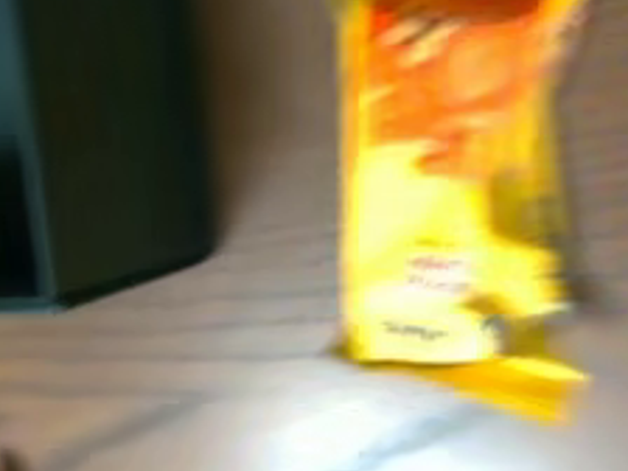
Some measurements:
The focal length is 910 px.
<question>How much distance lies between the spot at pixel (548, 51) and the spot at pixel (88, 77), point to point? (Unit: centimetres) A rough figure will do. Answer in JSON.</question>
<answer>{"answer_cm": 11}</answer>
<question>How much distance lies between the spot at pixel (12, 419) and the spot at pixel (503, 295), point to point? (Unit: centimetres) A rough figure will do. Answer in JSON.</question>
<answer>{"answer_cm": 18}</answer>
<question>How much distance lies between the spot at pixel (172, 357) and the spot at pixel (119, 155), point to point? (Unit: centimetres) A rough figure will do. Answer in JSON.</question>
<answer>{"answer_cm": 8}</answer>
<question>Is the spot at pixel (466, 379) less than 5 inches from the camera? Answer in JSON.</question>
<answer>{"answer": false}</answer>
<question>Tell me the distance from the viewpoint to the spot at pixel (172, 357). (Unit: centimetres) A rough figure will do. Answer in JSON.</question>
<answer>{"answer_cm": 29}</answer>
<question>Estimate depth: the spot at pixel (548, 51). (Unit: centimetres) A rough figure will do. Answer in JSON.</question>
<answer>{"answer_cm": 22}</answer>
